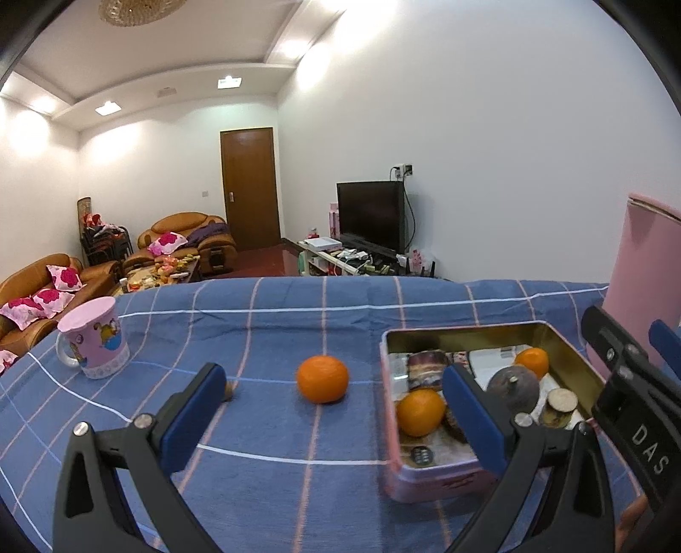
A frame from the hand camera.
Checking: how far is the pink tin box at (x=430, y=483) from my camera right now? Tell me briefly.
The depth is 0.11 m.
What is the distance between the camera and the dark purple fruit at (x=513, y=385)? Tell me briefly.
Roughly 0.15 m from the viewpoint.
Measure the pink tin box at (x=430, y=483) to the dark purple fruit at (x=513, y=385), straight line. Tell me briefly.
Somewhere around 0.10 m.
